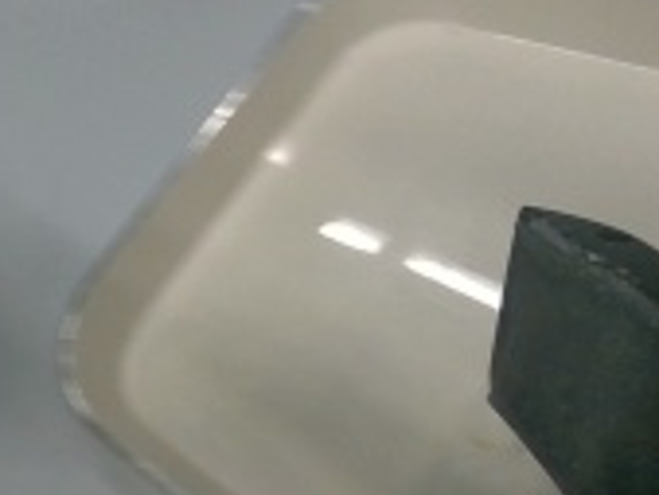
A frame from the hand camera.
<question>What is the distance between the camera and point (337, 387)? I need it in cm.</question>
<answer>19.4 cm.</answer>
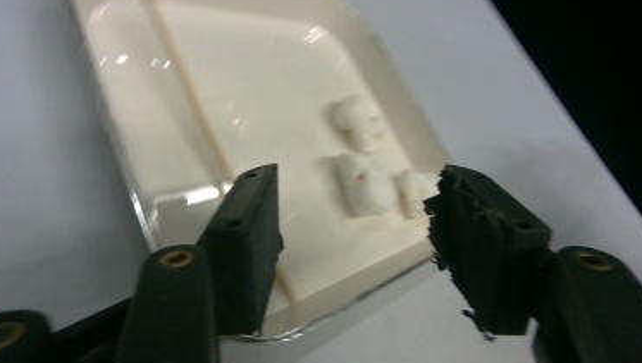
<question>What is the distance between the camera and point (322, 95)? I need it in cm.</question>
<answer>19.0 cm.</answer>
